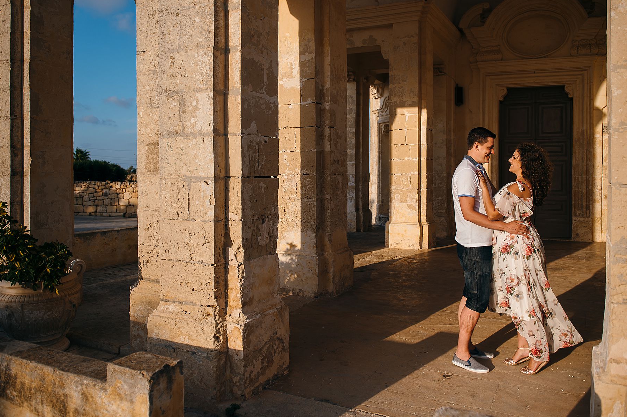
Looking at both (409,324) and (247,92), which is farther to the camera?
(409,324)

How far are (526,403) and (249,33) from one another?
277 centimetres

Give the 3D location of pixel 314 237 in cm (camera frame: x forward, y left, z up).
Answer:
(542, -1, -33)

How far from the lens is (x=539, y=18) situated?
978cm

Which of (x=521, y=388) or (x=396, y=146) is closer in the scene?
(x=521, y=388)

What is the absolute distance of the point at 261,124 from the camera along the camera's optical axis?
10.3 ft

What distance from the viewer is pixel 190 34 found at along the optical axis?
117 inches

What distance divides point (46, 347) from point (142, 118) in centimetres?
187

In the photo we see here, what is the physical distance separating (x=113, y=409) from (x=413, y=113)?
7.57 meters

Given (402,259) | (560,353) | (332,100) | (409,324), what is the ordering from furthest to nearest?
(402,259), (332,100), (409,324), (560,353)

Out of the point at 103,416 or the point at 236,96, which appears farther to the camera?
the point at 236,96

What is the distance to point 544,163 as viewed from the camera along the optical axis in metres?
3.30

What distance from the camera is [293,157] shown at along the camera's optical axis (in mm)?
5473

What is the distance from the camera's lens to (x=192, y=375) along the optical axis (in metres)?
2.95

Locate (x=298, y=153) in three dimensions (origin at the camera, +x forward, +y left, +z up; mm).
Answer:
(5436, 172, 620)

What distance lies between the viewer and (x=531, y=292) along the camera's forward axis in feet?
10.5

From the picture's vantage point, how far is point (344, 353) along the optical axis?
365 cm

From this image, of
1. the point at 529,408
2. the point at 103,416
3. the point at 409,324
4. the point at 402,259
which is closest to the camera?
the point at 103,416

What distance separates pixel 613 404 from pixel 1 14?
19.4 ft

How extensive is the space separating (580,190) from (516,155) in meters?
7.36

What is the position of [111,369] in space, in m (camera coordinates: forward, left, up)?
(2.09, 0.86, -0.68)

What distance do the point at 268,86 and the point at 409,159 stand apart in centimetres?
596

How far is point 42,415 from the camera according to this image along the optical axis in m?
2.36
